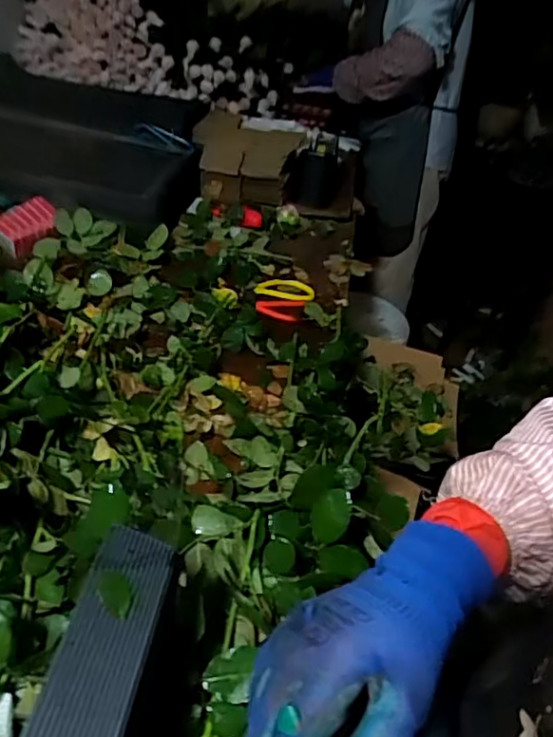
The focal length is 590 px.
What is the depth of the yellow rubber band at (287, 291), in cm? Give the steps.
Endpoints: (253, 289), (314, 291)
Actual size ≈ 10.2 cm
Apparent size = √((314 − 253)² + (291 − 289)²) = 61 px
Distance from the camera = focal length × actual size / apparent size = 590 × 10.2 / 61 = 98.7 cm
